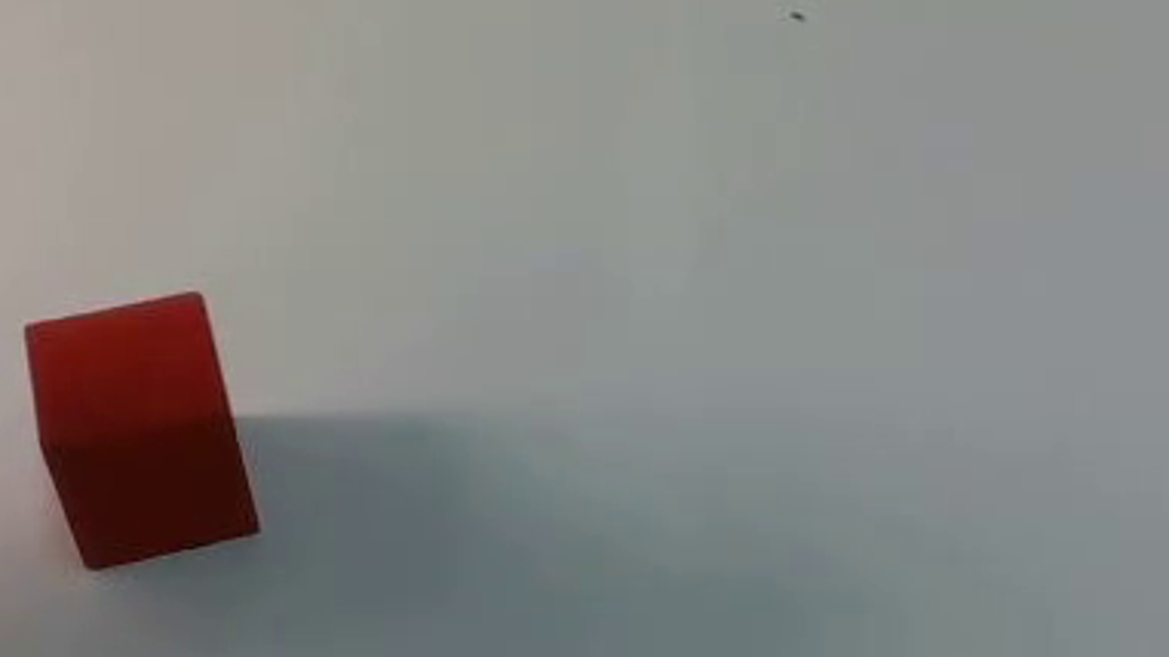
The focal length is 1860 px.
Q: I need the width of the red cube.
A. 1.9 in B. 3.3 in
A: A
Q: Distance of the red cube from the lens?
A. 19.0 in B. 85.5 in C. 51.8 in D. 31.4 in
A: A
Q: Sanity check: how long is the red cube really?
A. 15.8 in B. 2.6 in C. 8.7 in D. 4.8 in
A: B
